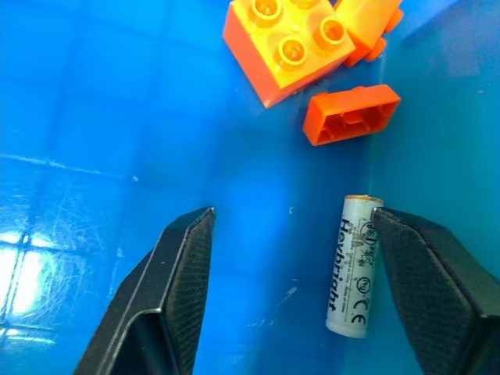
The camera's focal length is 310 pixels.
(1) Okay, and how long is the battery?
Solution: around 2.0 in
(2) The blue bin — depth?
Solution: 4.5 in from the camera.
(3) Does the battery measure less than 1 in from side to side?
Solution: Yes.
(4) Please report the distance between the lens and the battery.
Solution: It's about 4.4 in away.
